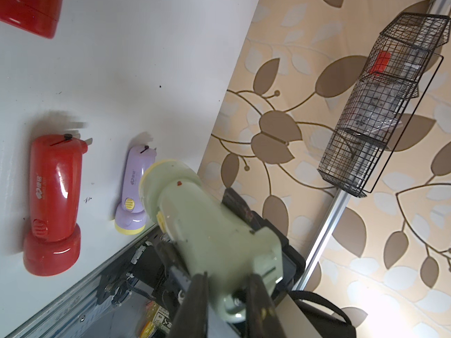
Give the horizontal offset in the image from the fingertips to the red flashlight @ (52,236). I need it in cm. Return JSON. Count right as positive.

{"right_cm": -15.7}

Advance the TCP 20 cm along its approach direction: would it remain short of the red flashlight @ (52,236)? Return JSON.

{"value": false}

